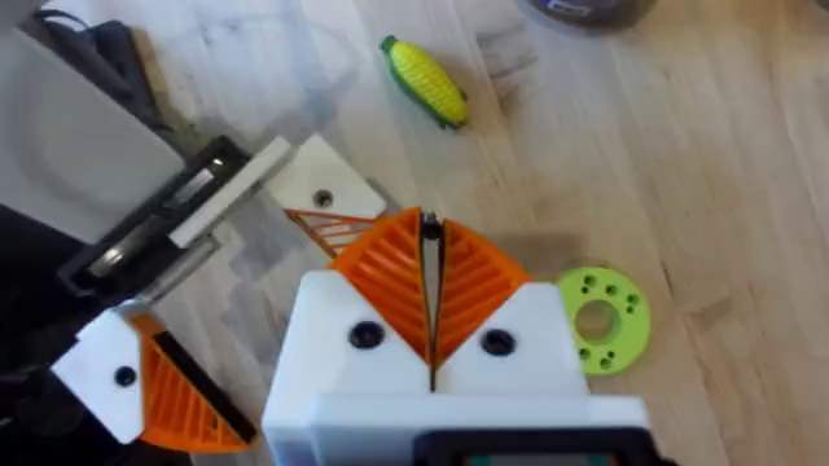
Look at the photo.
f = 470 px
I need the width of the yellow vegetable. Measure in mm.
Answer:
To grasp the yellow vegetable, the gripper must open about 36 mm.
Which one is more distant from the lens: the white holder or the yellow vegetable?
Answer:
When the white holder and the yellow vegetable are compared by camera distance, the farther is the yellow vegetable.
If you measured the yellow vegetable with a tape, what would you get along its longest side in mm?
Answer:
The estimate for the length of the yellow vegetable is 99 mm.
